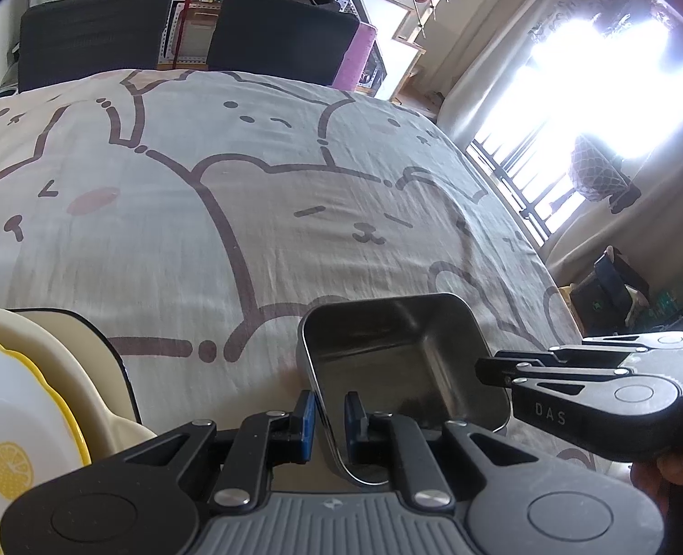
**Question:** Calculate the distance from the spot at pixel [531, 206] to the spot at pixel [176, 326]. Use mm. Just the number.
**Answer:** 2687

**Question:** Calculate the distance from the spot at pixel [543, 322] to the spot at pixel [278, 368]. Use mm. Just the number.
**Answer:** 348

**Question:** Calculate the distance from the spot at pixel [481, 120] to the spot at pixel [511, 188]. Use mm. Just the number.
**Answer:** 623

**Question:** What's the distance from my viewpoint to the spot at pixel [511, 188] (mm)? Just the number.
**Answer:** 2443

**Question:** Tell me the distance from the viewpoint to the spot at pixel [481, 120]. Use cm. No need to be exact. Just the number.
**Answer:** 245

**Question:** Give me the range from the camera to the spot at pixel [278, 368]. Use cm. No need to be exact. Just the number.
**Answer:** 22

